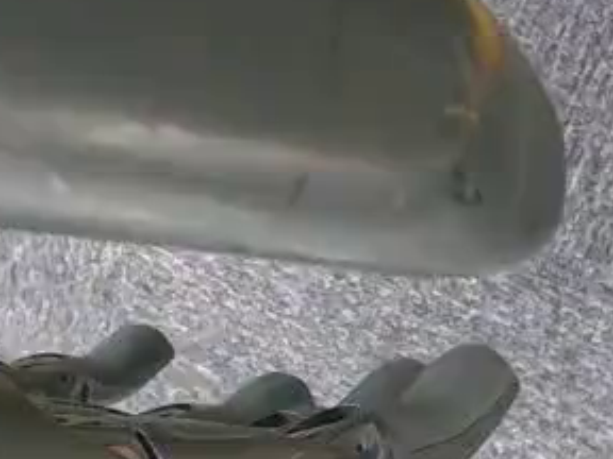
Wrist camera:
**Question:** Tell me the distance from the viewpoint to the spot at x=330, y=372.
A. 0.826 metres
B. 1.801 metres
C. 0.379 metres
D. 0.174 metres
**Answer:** A

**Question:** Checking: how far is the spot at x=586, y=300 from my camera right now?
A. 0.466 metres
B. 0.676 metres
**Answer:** B

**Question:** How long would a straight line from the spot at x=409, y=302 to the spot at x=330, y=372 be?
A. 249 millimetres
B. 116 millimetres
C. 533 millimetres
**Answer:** B

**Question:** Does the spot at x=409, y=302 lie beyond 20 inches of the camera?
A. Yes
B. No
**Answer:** A

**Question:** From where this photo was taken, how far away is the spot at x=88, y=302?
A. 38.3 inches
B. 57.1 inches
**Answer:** A

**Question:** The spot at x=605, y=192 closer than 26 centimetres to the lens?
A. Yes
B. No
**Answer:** B

